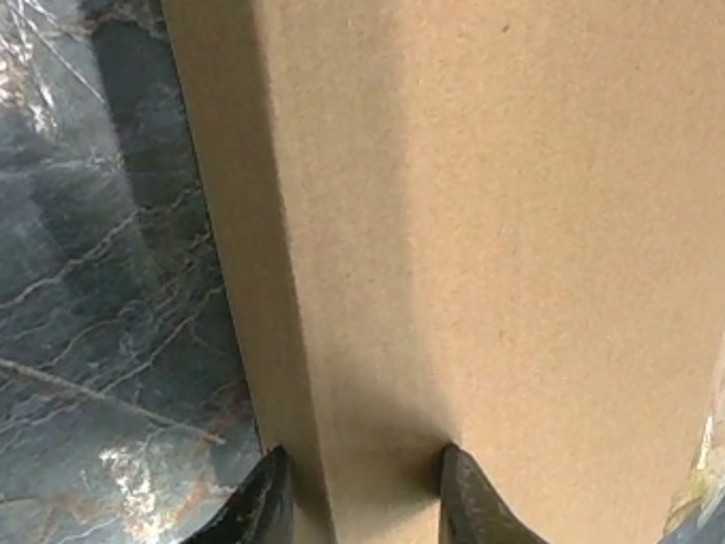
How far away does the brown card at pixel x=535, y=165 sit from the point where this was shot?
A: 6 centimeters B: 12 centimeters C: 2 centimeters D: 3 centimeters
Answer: B: 12 centimeters
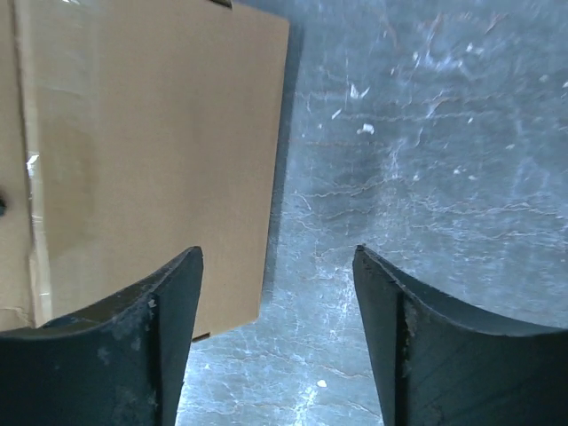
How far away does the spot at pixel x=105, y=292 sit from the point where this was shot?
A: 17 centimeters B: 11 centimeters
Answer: A: 17 centimeters
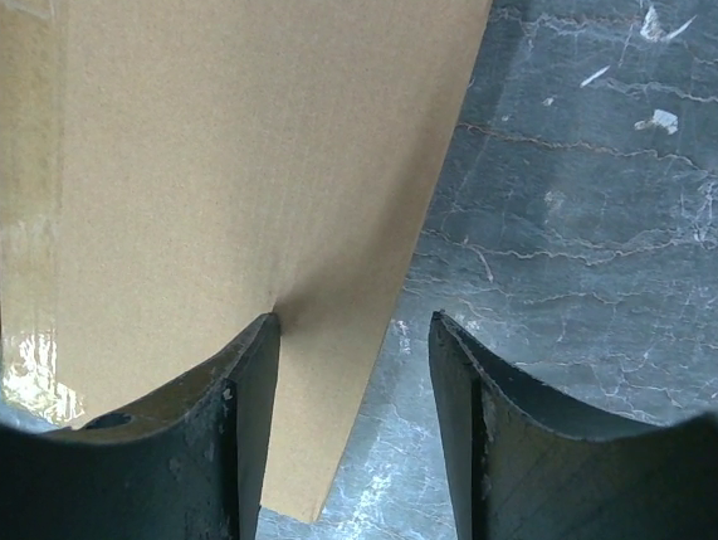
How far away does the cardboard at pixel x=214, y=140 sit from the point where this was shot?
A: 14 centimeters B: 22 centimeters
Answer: A: 14 centimeters
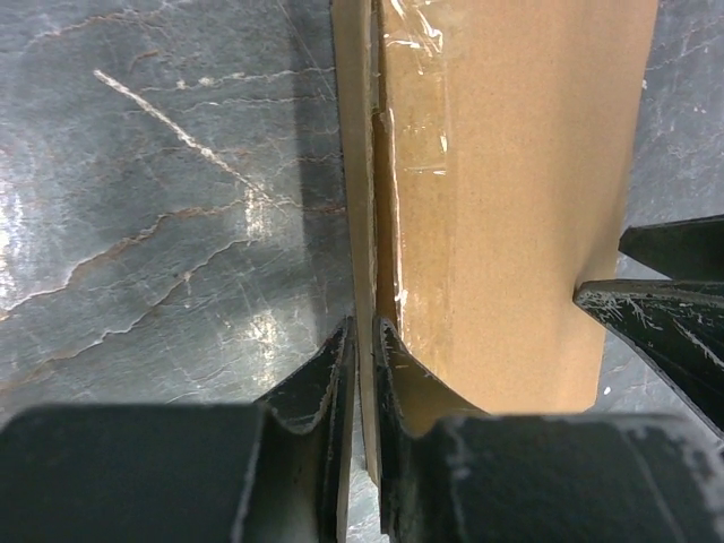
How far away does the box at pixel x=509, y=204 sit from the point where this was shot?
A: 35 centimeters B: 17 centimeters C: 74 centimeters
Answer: B: 17 centimeters
